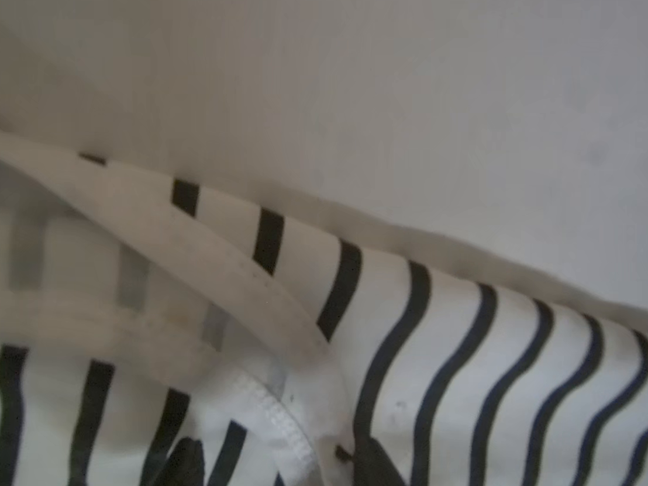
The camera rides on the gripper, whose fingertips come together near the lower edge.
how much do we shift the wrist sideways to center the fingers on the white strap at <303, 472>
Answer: 6 millimetres to the right
